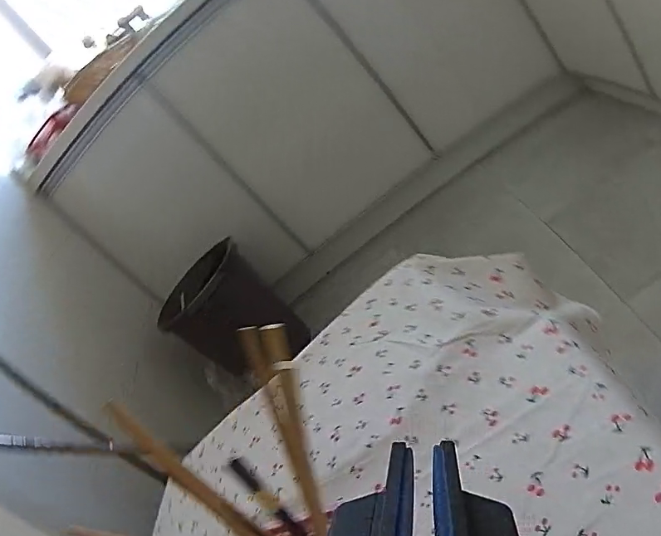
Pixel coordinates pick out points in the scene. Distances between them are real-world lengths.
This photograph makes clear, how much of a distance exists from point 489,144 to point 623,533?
1.156 meters

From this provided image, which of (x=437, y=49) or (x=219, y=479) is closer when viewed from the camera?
(x=219, y=479)

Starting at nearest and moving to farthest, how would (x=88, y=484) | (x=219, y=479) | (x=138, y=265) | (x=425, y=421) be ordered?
(x=425, y=421) → (x=219, y=479) → (x=88, y=484) → (x=138, y=265)

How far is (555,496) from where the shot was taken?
0.940 feet

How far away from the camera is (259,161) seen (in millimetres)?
1228

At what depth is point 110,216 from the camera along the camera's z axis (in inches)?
49.25

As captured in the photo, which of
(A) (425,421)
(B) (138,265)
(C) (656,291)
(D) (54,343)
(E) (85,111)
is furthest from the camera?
(B) (138,265)

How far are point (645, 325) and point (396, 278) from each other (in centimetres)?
36.2

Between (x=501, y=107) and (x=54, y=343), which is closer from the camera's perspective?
(x=54, y=343)

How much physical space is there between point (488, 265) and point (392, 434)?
0.766 feet

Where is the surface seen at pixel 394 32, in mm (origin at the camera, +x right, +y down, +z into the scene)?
(128, -554, 1104)

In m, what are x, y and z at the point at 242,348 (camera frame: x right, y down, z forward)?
(-0.201, 0.177, 1.133)

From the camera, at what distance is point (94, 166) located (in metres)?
1.188

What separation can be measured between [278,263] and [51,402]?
0.733 metres

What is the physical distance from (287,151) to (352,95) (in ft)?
0.668

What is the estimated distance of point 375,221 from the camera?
52.62 inches

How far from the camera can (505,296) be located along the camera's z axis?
1.691ft

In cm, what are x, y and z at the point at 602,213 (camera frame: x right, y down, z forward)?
(48.3, -11.0, 83.0)

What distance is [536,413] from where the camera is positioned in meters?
0.346

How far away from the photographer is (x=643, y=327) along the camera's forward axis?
24.12 inches

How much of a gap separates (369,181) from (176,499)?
0.894 m

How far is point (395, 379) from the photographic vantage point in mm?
478

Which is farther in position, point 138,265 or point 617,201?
point 138,265
